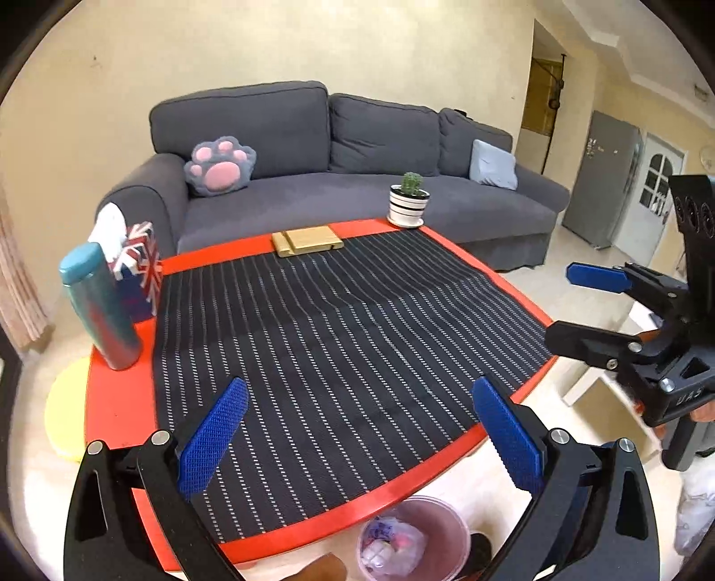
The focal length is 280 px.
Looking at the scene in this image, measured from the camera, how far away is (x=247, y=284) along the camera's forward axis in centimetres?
41.3

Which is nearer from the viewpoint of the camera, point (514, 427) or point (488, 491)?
point (514, 427)

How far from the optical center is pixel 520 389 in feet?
0.996

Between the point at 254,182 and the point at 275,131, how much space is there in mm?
236

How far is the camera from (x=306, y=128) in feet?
3.283

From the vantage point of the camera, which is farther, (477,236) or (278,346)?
(477,236)

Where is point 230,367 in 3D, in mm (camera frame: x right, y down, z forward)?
(-151, 75, 288)

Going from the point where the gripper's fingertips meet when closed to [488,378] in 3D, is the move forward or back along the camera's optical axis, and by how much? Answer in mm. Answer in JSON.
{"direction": "back", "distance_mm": 30}

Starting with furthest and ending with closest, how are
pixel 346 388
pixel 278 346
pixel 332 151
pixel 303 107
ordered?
pixel 332 151 > pixel 303 107 > pixel 278 346 > pixel 346 388

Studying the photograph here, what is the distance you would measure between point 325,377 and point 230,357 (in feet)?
0.387

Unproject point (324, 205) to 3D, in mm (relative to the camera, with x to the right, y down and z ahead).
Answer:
(-110, -297, 802)

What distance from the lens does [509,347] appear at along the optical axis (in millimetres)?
364

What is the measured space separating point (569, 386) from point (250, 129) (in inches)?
65.48

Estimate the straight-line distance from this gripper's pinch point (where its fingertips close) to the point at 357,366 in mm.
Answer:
190

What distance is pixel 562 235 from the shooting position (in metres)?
2.413

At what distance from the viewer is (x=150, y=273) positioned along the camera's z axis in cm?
34.3

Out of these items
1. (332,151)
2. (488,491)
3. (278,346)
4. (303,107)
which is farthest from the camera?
(332,151)

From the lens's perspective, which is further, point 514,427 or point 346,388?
point 346,388

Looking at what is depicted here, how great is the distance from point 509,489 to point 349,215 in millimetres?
950

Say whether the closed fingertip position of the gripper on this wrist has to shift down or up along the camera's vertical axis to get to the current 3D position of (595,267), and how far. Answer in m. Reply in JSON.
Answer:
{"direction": "up", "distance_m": 0.062}

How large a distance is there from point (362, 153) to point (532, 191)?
1.209 m

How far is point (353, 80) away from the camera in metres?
1.145

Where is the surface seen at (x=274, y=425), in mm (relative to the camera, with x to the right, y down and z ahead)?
(-85, 122, 245)

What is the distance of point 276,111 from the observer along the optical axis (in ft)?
2.876

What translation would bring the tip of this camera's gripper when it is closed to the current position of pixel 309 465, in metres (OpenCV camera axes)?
(-0.047, 0.114, 0.086)

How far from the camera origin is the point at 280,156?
1.017 m

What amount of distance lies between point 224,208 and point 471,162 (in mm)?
1383
